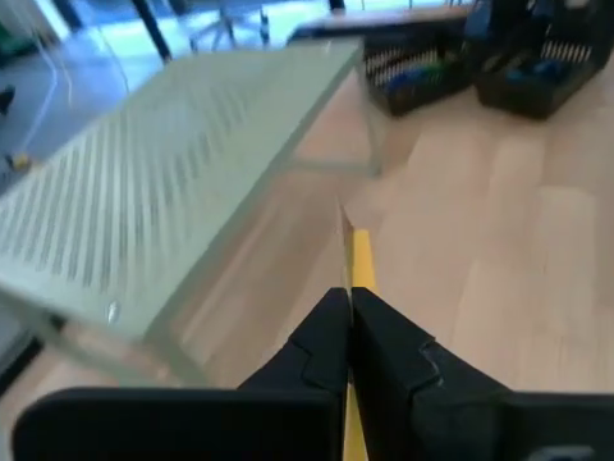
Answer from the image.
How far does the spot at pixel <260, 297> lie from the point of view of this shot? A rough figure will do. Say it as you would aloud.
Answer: sixteen inches
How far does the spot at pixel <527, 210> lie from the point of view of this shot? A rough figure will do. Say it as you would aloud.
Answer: sixteen inches
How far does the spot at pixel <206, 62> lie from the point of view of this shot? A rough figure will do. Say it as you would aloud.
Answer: eighteen inches
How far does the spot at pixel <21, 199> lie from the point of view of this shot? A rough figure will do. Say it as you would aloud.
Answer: fourteen inches
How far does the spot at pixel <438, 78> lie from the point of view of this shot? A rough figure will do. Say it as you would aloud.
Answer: twenty-one inches
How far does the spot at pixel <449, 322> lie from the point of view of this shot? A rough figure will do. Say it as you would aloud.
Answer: thirteen inches
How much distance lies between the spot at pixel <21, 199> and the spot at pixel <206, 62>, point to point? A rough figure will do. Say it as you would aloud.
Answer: nine inches
